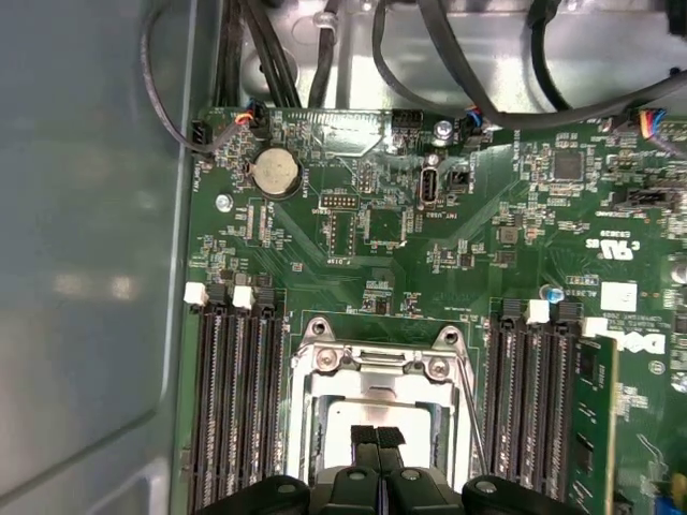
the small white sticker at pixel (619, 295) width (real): 0.014m
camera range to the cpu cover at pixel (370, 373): 0.174m
